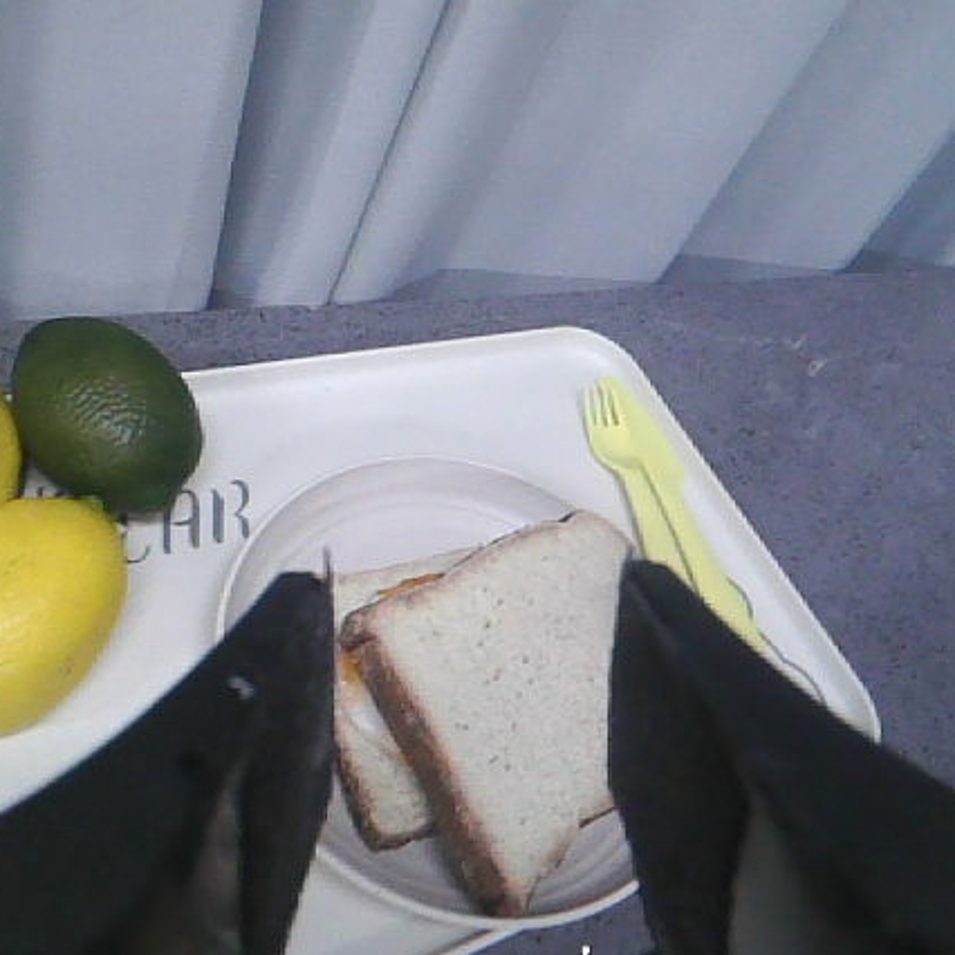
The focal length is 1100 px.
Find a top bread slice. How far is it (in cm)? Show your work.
Position in the image: (514, 691)
Opposite edges: (467, 559), (597, 815)
Apparent span = √((597 - 467)² + (815 - 559)²) = 287 px
Physical span ≈ 10.0 cm
Distance from the camera = focal length · physical span / apparent span = 1100 · 10.0 / 287 = 38.3 cm
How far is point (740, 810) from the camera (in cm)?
7.9
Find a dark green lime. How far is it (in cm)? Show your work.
Position in the image: (106, 411)
Opposite edges: (14, 369), (199, 462)
Apparent span = √((199 - 14)² + (462 - 369)²) = 207 px
Physical span ≈ 7.7 cm
Distance from the camera = focal length · physical span / apparent span = 1100 · 7.7 / 207 = 40.9 cm
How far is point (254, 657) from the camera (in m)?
0.094
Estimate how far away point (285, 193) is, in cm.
52.2
